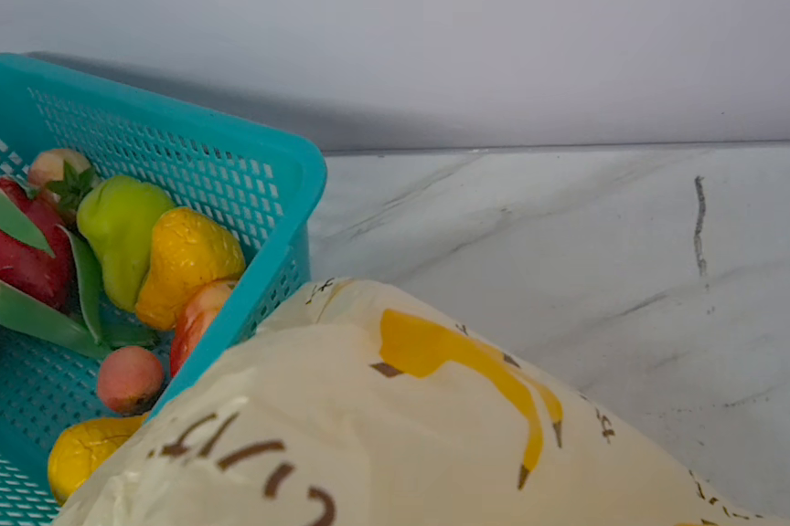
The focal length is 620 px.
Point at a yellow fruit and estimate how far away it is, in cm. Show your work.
Pixel: (197, 255)
Edges: (138, 292), (223, 228)
Size in pixels = sqrt((223 - 138)**2 + (292 - 228)**2) = 106 px
Real size ~ 7.3 cm
Distance = focal length * real size / size in pixels = 620 * 7.3 / 106 = 42.7 cm
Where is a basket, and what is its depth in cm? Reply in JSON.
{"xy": [251, 174], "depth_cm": 37.9}
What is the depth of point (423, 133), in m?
0.47
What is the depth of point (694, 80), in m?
0.39
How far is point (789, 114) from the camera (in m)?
0.39
